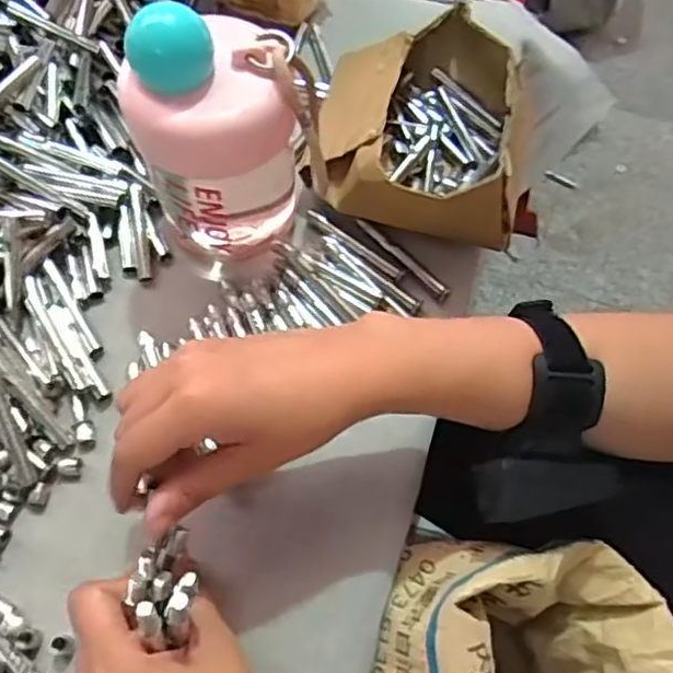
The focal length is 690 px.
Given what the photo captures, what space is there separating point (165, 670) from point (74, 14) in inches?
18.24

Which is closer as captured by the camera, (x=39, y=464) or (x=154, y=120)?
(x=154, y=120)

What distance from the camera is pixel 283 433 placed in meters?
0.298

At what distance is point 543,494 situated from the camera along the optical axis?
1.125 feet

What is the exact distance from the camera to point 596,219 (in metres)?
1.362

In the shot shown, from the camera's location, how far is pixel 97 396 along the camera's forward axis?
1.321ft

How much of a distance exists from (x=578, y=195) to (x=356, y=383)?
3.955 feet

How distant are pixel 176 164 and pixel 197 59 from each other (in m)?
0.053

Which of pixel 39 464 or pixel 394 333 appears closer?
pixel 394 333

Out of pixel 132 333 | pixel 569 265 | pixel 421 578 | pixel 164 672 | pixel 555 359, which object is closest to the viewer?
pixel 164 672

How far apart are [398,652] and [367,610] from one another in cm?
2.5

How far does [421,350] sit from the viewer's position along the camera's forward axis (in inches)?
12.54

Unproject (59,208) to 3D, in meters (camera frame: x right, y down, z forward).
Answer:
(-0.173, -0.080, 0.434)

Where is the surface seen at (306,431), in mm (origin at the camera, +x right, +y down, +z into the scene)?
(-13, 41, 301)

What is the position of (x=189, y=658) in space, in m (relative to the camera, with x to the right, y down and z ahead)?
(-0.063, 0.139, 0.304)

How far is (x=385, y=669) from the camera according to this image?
0.354 meters

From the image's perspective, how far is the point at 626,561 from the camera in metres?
0.382

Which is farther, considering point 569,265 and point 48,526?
point 569,265

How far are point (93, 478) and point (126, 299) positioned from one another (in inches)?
4.58

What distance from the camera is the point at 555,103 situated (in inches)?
24.81

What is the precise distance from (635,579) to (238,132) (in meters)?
0.319

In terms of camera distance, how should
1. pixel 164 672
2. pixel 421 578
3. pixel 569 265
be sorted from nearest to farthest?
pixel 164 672 < pixel 421 578 < pixel 569 265

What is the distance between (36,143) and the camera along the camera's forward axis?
0.454 metres
